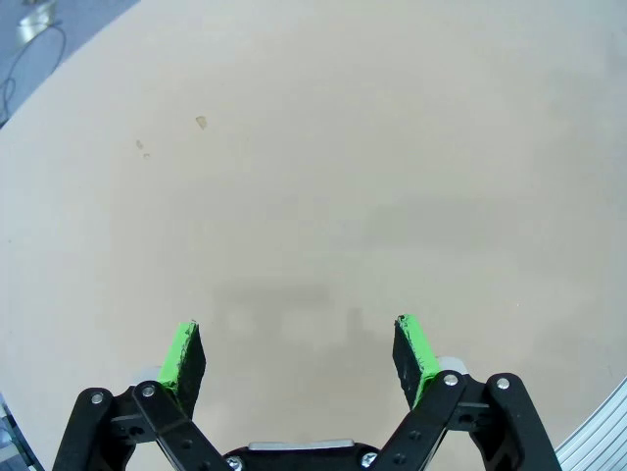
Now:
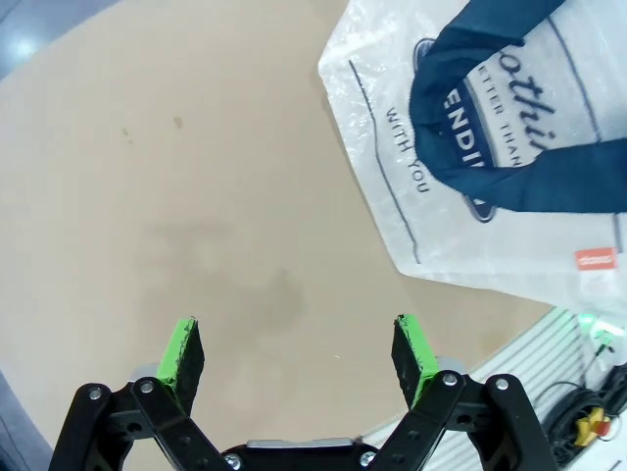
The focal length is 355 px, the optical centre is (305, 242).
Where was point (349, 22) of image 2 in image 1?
out of view
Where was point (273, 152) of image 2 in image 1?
[327, 132]
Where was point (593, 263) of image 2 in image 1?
out of view
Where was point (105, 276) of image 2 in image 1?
[126, 321]
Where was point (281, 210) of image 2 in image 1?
[350, 206]
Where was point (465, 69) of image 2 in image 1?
out of view
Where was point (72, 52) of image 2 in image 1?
[74, 68]
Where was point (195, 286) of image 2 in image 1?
[243, 325]
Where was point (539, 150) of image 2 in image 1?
out of view
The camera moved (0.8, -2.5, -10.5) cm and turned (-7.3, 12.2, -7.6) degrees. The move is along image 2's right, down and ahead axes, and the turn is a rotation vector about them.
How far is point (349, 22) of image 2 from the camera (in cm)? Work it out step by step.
In image 1: out of view, so can't triangulate
Depth by eye ≈ 30.3 cm
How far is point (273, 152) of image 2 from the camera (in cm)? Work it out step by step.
In image 1: (327, 132)
Lens distortion: small
Without the rotation = (327, 132) rotated by (7.3, -12.2, 7.6) degrees = (269, 78)
Parallax in y = 78 − 152 = -74 px
Pixels from centre = 78 − 242 = -164 px
Depth = (focal length × move down − pixels from centre × move ahead) ÷ parallax = (355 × (-2.5) − (-164) × (-10.5)) ÷ (-74) = (-887.5 − 1722) ÷ (-74) = -2609.5 ÷ (-74) = 35.3 cm
